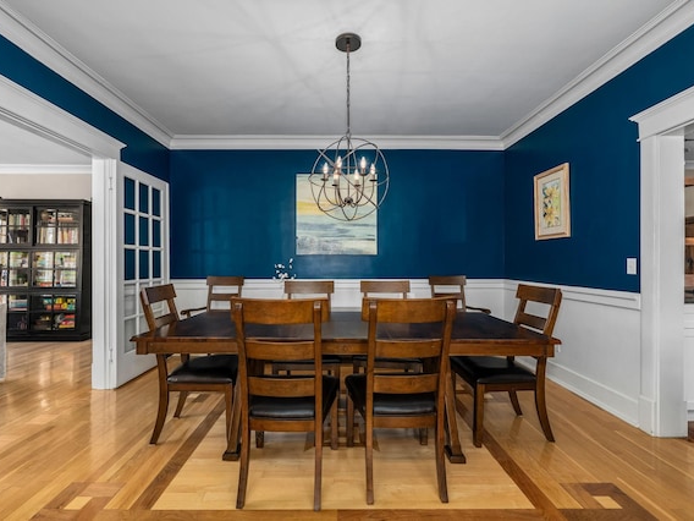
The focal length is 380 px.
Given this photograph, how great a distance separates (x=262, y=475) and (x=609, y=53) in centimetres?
372

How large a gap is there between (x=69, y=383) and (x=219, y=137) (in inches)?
122

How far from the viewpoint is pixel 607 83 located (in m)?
3.07

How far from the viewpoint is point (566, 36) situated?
2657 millimetres

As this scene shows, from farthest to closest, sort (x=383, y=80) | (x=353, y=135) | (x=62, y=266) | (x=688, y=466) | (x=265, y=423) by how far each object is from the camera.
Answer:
(x=62, y=266)
(x=353, y=135)
(x=383, y=80)
(x=688, y=466)
(x=265, y=423)

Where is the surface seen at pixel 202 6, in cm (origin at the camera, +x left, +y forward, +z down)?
(88, 227, -154)

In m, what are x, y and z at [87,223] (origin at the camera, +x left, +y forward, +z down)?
(3.94, 5.59, -0.56)

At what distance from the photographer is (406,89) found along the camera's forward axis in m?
3.43

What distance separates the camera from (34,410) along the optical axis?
288 centimetres

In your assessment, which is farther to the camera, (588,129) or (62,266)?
(62,266)

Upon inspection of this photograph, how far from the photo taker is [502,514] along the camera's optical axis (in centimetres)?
177

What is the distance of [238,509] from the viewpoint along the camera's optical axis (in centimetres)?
177

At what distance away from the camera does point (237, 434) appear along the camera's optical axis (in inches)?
88.1

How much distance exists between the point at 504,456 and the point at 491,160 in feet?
12.0

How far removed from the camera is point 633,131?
283 cm

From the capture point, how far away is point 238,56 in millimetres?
2833

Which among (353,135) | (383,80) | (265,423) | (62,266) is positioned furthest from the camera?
(62,266)

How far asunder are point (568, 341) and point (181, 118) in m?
4.50

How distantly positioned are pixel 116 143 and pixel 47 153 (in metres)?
2.62

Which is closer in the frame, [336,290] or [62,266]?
[336,290]

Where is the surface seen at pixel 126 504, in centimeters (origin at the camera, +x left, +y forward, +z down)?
(106, 178, 117)

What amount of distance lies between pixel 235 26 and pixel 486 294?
12.9ft
